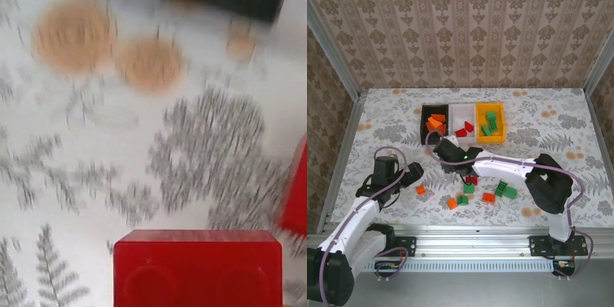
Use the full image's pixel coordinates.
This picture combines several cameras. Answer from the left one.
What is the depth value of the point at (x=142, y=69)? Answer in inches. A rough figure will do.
roughly 8 inches

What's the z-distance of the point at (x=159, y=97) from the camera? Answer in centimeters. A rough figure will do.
roughly 20 centimeters

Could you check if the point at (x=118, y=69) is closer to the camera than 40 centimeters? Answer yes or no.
yes

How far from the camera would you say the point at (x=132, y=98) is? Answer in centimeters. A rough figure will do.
roughly 20 centimeters

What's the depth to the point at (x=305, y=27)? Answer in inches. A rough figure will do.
roughly 6 inches

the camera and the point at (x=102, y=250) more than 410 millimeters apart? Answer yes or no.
no

